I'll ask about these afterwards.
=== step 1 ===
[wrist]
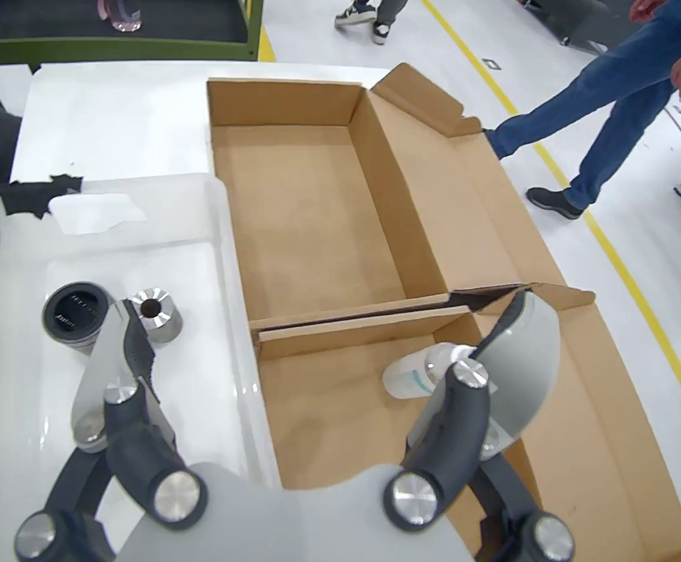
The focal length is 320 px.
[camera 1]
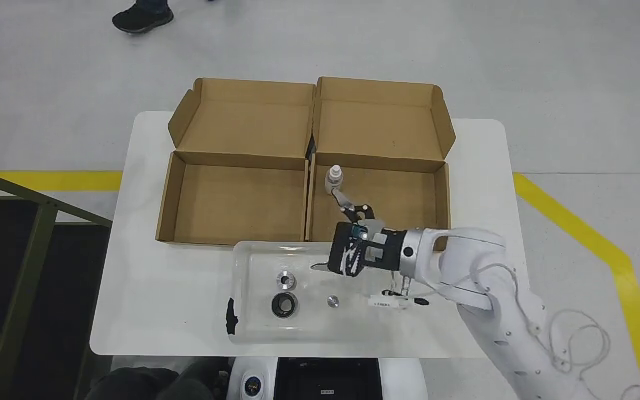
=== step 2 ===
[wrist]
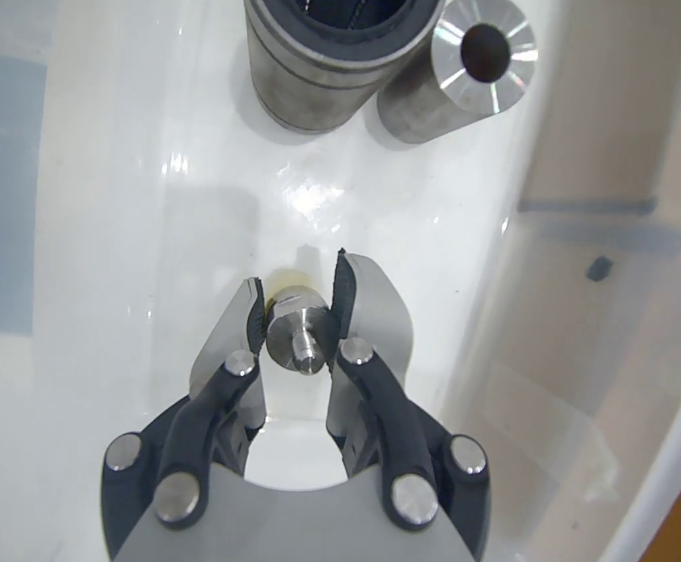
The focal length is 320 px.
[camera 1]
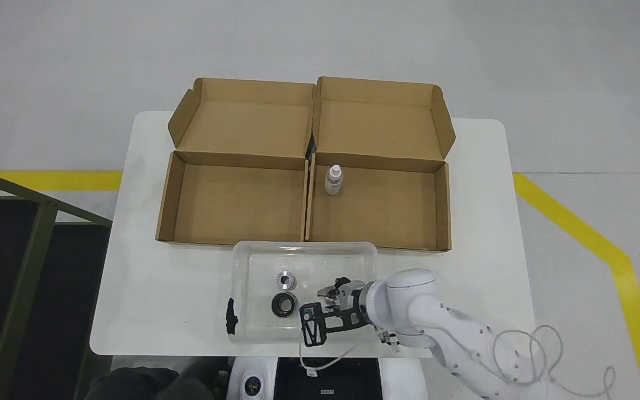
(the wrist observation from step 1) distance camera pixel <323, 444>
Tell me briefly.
Around 0.299 m.

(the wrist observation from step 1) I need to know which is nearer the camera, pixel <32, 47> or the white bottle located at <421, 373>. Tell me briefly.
Looks like the white bottle located at <421, 373>.

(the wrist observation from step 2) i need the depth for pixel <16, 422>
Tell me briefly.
Roughly 0.143 m.

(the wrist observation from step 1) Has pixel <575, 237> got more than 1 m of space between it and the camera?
yes

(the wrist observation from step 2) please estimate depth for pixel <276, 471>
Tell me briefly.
About 0.181 m.

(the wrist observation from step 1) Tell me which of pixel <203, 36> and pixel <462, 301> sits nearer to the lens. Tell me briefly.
Going with pixel <462, 301>.

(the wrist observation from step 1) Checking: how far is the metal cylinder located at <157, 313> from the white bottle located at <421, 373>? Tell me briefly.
Best guess: 0.237 m.

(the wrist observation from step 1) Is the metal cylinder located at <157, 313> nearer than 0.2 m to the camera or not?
no

